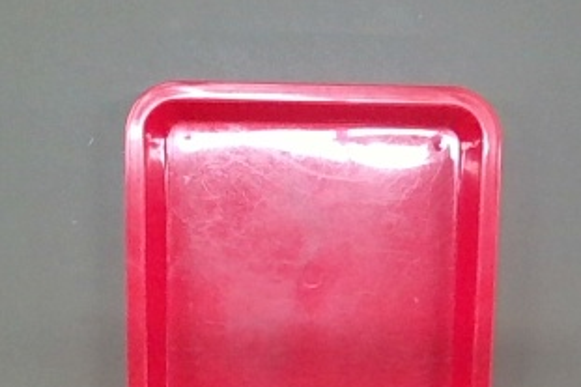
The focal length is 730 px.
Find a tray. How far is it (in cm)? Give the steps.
Position in the image: (311, 225)
Endpoints: (128, 308), (491, 314)
Size in the image = √((491 - 128)² + (314 - 308)²) = 363 px
Real size ≈ 26.3 cm
Depth = focal length × real size / size in the image = 730 × 26.3 / 363 = 52.9 cm
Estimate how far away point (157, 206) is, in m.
0.529
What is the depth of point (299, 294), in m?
0.548
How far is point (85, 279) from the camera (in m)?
0.547
